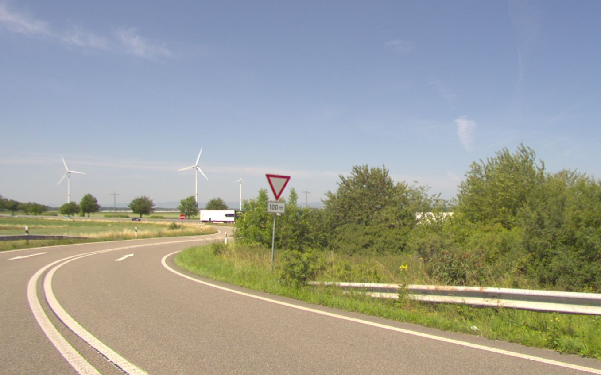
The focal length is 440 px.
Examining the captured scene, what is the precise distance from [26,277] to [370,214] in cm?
2891

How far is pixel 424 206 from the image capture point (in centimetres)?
3725

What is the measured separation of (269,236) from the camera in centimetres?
3381

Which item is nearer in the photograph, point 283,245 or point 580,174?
point 283,245

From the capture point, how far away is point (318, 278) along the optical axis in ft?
32.1

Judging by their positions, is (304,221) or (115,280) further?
(304,221)

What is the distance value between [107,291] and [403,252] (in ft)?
87.3

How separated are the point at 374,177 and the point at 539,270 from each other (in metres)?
26.4

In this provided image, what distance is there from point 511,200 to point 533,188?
2256 millimetres

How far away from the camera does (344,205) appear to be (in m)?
41.2

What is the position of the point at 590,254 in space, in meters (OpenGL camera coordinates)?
(9.91, -2.19, -14.17)

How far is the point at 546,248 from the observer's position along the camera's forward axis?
16.0 metres

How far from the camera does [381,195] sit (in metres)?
40.9

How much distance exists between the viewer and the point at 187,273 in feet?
52.5

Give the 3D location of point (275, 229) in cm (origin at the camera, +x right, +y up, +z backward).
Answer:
(-186, -324, -3490)

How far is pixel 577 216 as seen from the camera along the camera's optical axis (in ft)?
52.5

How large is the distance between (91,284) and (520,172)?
32549 millimetres

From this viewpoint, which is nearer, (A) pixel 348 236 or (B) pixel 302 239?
(B) pixel 302 239

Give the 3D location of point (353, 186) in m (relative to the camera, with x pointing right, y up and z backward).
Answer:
(5.10, 0.07, -42.04)

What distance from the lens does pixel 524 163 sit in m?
35.0

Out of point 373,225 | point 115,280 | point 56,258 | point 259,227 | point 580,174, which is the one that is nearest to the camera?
point 115,280

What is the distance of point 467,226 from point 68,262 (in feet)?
85.3

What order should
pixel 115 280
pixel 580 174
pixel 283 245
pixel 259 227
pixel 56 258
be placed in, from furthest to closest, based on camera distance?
pixel 580 174 > pixel 259 227 > pixel 283 245 > pixel 56 258 > pixel 115 280
